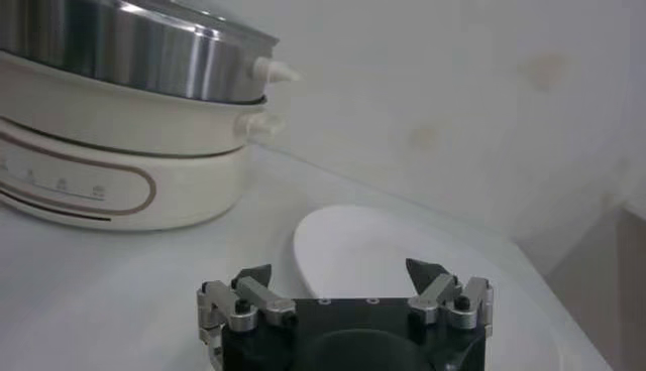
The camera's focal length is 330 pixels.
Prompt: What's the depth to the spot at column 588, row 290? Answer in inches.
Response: About 27.8 inches.

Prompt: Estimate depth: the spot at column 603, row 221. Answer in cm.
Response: About 65.7 centimetres.

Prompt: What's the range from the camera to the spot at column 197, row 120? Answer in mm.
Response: About 315 millimetres.

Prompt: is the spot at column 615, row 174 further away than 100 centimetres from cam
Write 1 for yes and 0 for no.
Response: 0

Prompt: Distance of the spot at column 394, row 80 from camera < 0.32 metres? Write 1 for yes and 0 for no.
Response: 0

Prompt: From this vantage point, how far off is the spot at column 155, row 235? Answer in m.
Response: About 0.354 metres.

